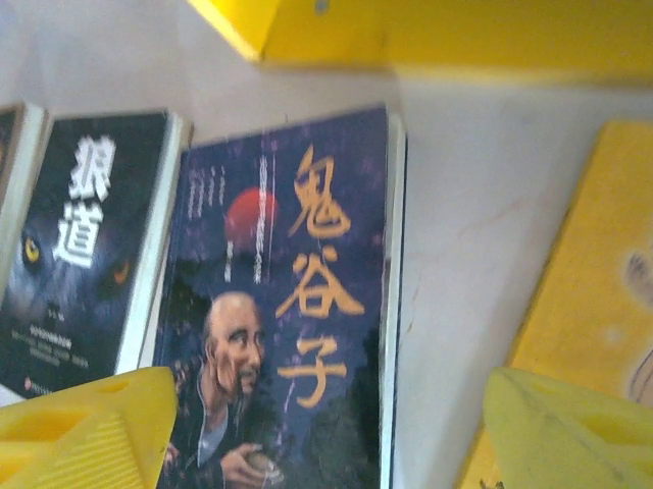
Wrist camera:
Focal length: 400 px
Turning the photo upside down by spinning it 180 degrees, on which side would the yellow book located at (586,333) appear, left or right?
left

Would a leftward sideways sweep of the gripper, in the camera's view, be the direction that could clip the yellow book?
no

